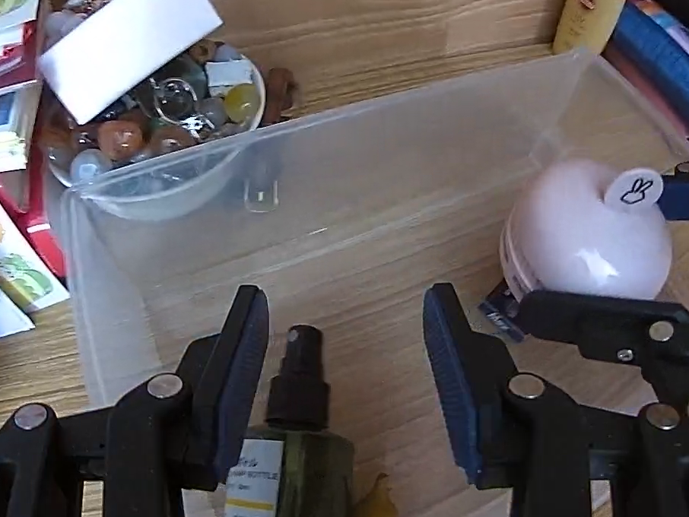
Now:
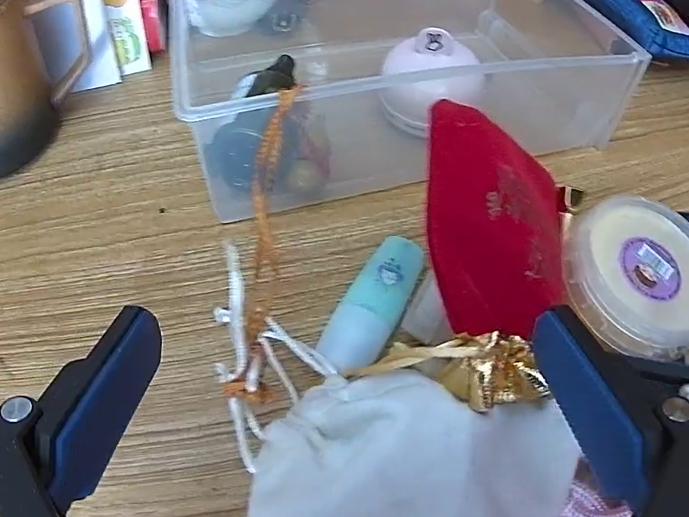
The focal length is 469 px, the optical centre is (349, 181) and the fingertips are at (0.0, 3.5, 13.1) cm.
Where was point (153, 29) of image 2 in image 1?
[59, 253]
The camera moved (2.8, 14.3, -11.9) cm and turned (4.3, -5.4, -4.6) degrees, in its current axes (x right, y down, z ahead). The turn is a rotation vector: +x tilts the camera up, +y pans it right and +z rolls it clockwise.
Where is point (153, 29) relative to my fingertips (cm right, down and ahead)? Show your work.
Match in image 1: (59, 253)
Lens distortion: too large to triangulate
Depth by eye ≈ 30.2 cm
Right of the camera ≈ -14.0 cm
Down from the camera ≈ -10.8 cm
From the fingertips = (right, down, depth) − fingertips = (-14.0, -10.8, 30.2) − (0.0, 3.5, 13.1) = (-14.0, -14.3, 17.1) cm
Between the fingers? no
